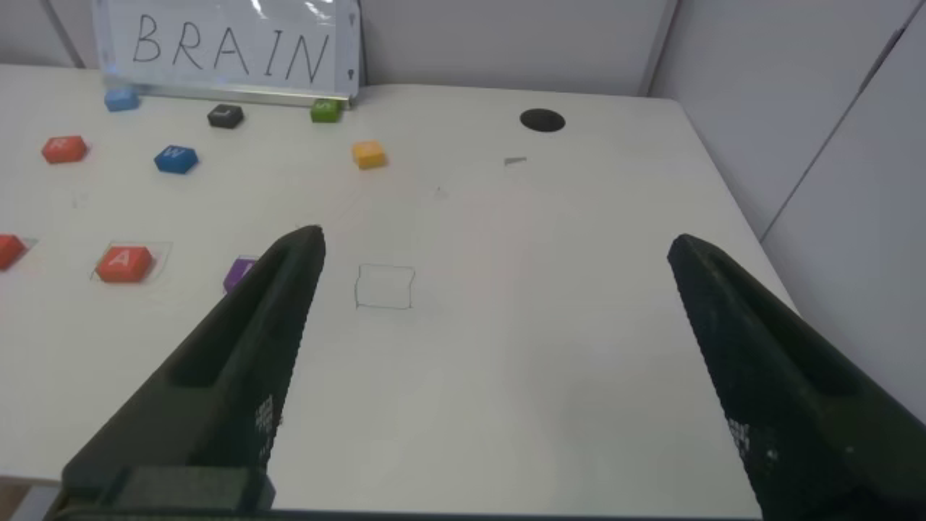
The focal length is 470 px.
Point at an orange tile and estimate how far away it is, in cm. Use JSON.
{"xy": [65, 149], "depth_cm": 50.3}
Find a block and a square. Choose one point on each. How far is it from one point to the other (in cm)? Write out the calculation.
Block: at (126, 261), depth ~ 39.3 cm
Square: at (384, 281), depth ~ 41.0 cm
Gap in the image plane ~ 21.6 cm
Depth gap = 41.0 - 39.3 = 1.7 cm
Distance = sqrt(gap in the image plane**2 + depth gap**2) = sqrt(21.6**2 + 1.7**2) = 21.7 cm
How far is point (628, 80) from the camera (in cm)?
67.5
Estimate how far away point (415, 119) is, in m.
0.601
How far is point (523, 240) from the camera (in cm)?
45.3
